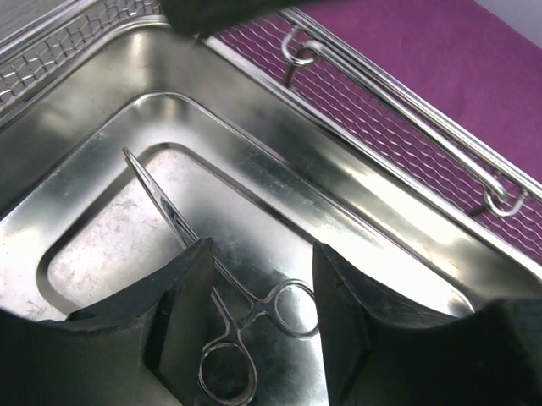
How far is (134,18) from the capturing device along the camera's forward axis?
156 millimetres

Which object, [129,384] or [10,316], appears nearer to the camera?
[10,316]

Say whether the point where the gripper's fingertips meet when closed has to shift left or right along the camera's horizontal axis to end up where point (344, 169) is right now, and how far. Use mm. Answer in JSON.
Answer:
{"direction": "right", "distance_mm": 42}

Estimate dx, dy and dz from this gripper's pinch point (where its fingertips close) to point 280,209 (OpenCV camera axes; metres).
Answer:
(0.009, -0.015, 0.043)

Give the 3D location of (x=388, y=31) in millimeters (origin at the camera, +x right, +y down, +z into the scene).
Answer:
(87, -127, 271)

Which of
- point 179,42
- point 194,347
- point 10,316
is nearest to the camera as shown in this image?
point 10,316

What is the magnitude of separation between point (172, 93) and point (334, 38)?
0.092 metres

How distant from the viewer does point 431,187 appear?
170 millimetres

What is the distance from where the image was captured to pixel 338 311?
0.095 meters

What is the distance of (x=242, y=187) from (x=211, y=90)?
0.053m

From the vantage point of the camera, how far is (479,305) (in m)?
0.194

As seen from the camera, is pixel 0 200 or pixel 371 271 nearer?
pixel 0 200

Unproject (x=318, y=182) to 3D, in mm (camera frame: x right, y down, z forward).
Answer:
(26, -11, 200)

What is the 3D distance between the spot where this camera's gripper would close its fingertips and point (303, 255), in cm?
4.3

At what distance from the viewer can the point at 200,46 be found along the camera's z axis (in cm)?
17.2

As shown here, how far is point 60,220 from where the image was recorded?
0.165 meters

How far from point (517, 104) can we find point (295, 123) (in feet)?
0.669

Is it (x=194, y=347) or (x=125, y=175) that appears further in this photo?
(x=125, y=175)

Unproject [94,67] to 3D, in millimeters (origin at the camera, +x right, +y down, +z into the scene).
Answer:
(-74, -57, 152)

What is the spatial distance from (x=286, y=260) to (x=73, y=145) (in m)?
0.118

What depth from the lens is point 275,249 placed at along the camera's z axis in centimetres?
18.4

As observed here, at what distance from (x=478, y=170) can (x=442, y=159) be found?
0.052 ft

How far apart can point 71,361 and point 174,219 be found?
13.2 centimetres

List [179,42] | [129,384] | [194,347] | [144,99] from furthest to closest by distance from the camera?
1. [144,99]
2. [179,42]
3. [194,347]
4. [129,384]

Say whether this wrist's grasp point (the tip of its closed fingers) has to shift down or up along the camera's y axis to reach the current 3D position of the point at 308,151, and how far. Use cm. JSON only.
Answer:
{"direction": "up", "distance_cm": 4.5}

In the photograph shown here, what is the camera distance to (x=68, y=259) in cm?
16.0

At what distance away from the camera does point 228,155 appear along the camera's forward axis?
19.6 centimetres
